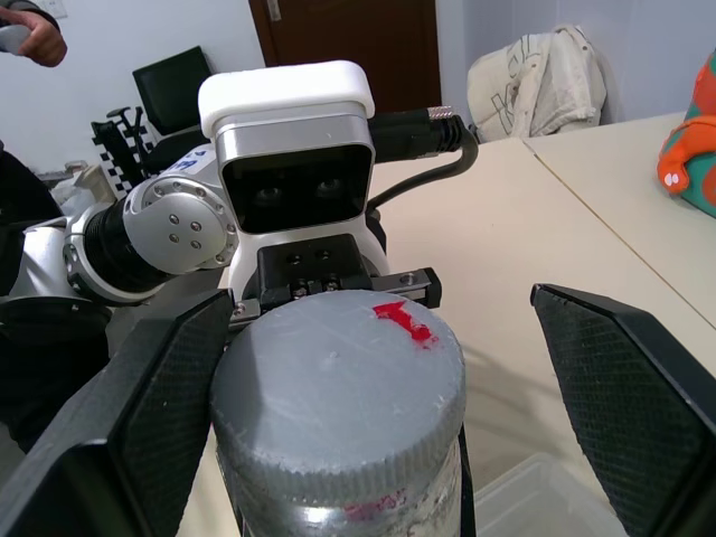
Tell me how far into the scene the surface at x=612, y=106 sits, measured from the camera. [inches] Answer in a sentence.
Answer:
From the viewpoint of this photo, the surface at x=612, y=106 is 40.9 inches away.
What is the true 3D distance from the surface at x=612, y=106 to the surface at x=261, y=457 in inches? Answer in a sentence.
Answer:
Taking depth into account, the surface at x=612, y=106 and the surface at x=261, y=457 are 48.2 inches apart.
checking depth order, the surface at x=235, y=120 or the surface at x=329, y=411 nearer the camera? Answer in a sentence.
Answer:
Comparing the surface at x=235, y=120 and the surface at x=329, y=411, the smaller distance from the camera belongs to the surface at x=329, y=411.
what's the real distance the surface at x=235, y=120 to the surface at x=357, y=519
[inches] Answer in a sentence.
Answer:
Measured point to point, the surface at x=235, y=120 and the surface at x=357, y=519 are 3.8 inches apart.
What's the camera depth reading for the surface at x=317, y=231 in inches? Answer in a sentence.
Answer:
The surface at x=317, y=231 is at a depth of 6.2 inches.
